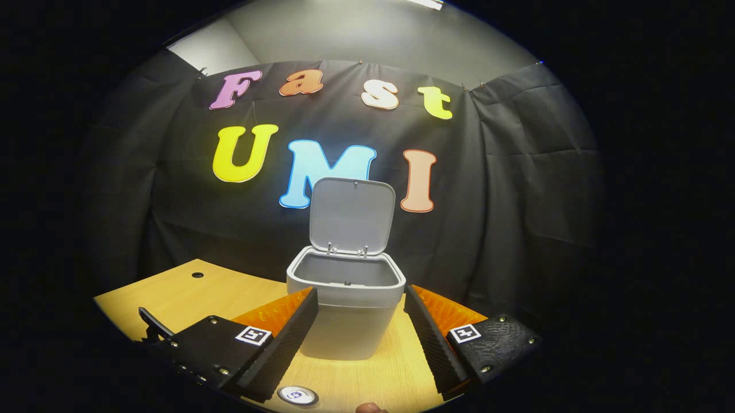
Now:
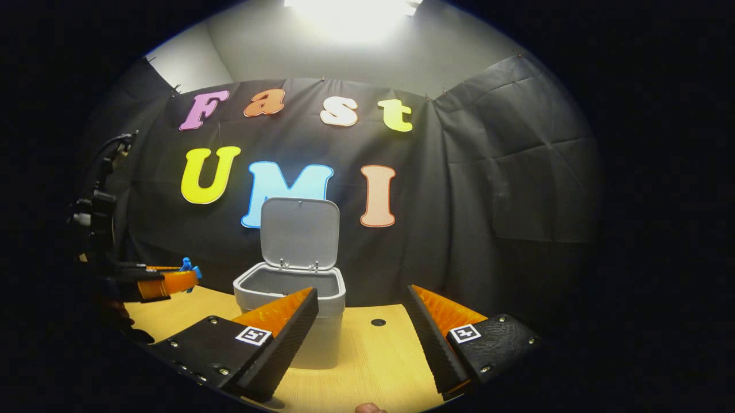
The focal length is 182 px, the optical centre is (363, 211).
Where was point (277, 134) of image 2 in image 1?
[316, 114]
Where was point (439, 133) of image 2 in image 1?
[477, 124]
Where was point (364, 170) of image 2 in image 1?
[406, 153]
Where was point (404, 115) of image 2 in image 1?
[444, 102]
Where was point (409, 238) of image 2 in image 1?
[444, 226]
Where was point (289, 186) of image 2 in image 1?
[331, 166]
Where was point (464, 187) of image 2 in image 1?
[500, 179]
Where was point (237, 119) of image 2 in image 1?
[273, 97]
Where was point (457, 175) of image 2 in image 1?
[494, 167]
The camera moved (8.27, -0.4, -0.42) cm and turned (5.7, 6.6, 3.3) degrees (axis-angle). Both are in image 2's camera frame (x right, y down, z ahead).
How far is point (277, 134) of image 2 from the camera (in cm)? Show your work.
In image 1: (316, 114)
Lens distortion: too large to triangulate
Depth by eye ≈ 68.2 cm
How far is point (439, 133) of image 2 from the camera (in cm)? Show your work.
In image 1: (477, 124)
Lens distortion: too large to triangulate
Depth by eye ≈ 93.1 cm
